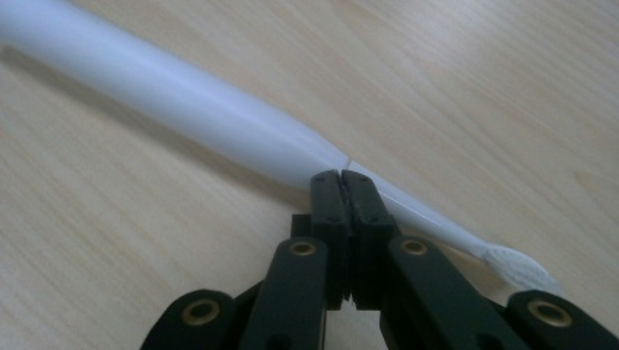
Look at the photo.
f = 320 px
In this picture, how far from the camera is point column 390, row 79? [mm] A rough figure will do.
Somewhere near 152 mm.
Please determine whether point column 419, row 213 is closer to the camera than point column 165, row 25.
Yep
how far away is point column 165, row 25 from point column 302, row 178
[mm] A rough figure will do.
~104 mm
Which of point column 302, row 178 and point column 254, row 180 is at the greater distance from the camera?
point column 254, row 180
